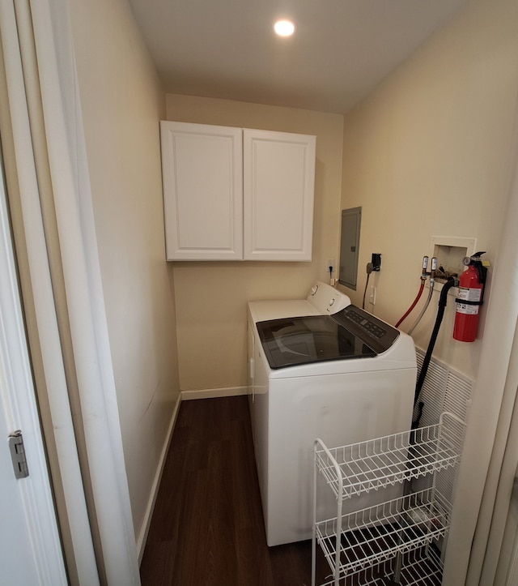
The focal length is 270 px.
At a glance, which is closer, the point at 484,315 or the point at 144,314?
the point at 484,315

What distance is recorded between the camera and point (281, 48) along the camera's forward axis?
156 cm

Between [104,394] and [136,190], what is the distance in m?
1.02

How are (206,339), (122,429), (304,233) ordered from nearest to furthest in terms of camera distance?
(122,429) → (304,233) → (206,339)

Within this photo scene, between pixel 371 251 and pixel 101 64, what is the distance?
181 cm

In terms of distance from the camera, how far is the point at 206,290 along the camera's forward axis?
2.43 meters

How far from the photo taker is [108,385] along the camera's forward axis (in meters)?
0.81

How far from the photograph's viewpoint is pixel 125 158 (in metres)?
1.24

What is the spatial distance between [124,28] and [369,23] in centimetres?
118

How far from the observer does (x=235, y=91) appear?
204 cm

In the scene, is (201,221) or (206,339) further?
(206,339)

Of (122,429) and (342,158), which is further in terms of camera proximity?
(342,158)

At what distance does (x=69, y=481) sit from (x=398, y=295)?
5.80ft

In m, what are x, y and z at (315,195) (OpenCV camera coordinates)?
(0.50, -0.87, 2.44)

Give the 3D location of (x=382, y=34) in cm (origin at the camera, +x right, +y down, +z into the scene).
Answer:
(65, -135, 143)

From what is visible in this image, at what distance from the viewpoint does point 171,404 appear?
7.13ft

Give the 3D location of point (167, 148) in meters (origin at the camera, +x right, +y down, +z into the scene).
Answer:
(-0.62, -0.99, 1.87)

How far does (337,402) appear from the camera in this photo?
1.28m

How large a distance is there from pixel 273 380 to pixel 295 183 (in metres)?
1.50

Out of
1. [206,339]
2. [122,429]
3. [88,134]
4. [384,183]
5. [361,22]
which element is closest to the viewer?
[88,134]

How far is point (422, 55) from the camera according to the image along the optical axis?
4.79 feet

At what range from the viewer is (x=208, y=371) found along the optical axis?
102 inches

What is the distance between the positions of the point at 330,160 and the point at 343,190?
0.94ft
